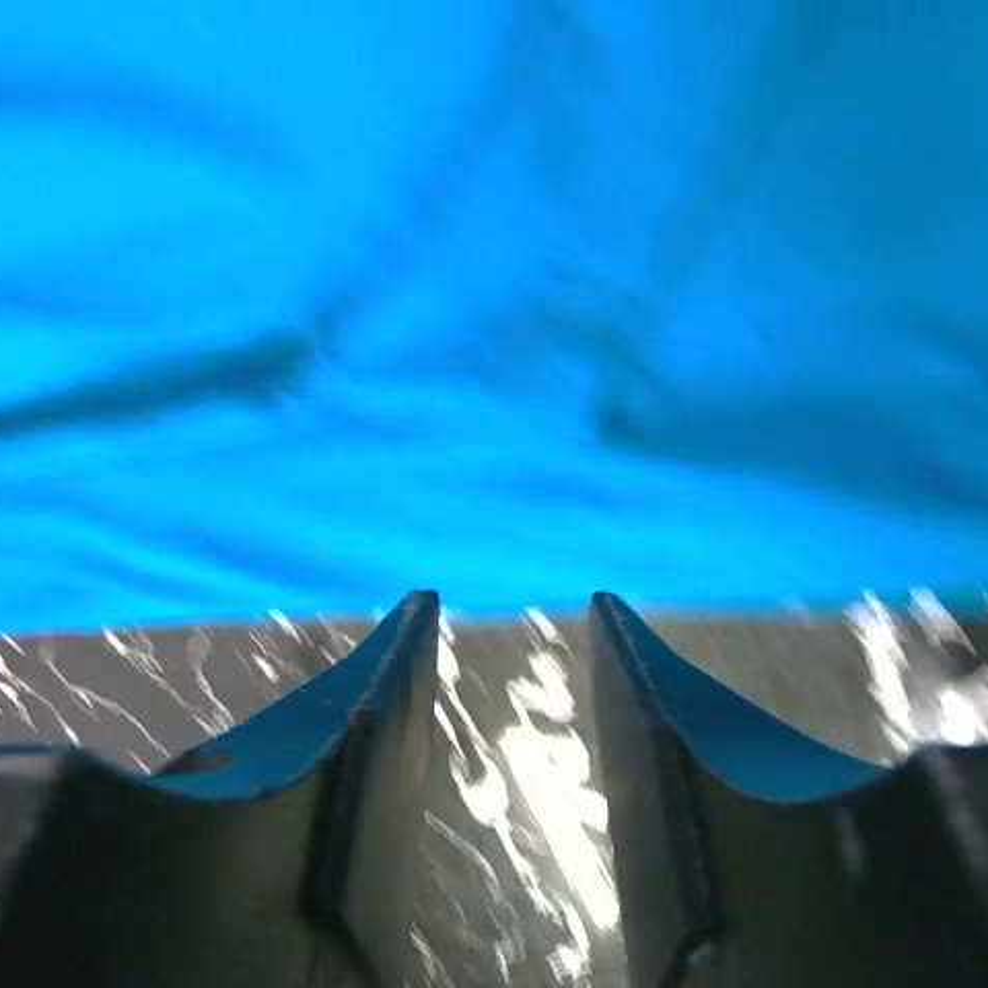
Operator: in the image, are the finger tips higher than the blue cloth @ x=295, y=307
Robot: No.
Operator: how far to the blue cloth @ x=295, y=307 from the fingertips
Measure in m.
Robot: The gap is 0.122 metres.
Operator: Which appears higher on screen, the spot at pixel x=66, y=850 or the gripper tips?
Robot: In the 2D image, the gripper tips appear higher than the spot at pixel x=66, y=850.
